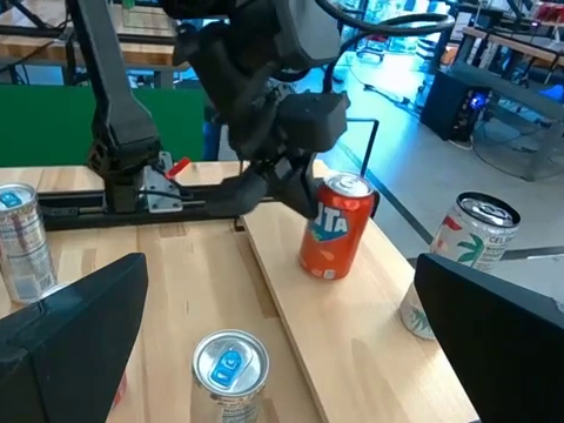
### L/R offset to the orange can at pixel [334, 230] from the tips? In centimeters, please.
7.5 centimeters right

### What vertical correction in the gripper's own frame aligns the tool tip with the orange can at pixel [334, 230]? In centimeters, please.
11.4 centimeters down

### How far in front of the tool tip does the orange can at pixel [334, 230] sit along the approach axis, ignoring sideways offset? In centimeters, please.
28.6 centimeters

